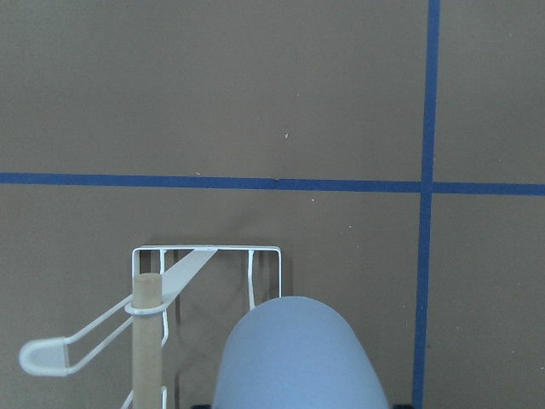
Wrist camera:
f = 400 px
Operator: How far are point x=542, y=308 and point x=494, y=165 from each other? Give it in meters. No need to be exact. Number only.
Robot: 0.14
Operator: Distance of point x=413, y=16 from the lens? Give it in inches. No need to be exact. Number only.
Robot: 14
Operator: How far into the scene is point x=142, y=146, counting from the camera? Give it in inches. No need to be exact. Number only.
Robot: 14
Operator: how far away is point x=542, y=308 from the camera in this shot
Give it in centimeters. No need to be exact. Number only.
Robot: 36
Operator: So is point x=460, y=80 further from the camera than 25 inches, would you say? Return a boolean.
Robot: false
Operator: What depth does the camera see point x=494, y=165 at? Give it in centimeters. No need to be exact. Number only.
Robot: 35
